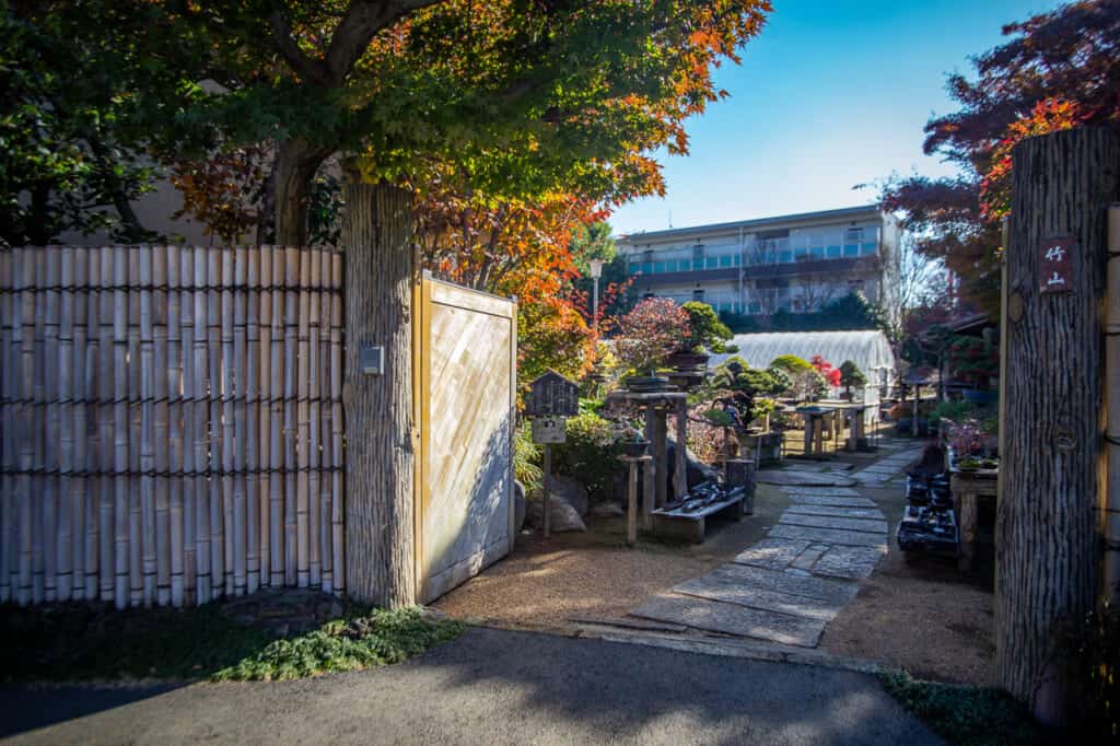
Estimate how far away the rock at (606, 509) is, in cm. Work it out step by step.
Edge pixels: (591, 510), (624, 506)
Actual span ≈ 37.8 cm
Span in the image = √((624 − 591)² + (510 − 506)²) = 33 px
Focal length ≈ 660 px
Depth = focal length × actual span / span in the image = 660 × 37.8 / 33 = 756.0 cm
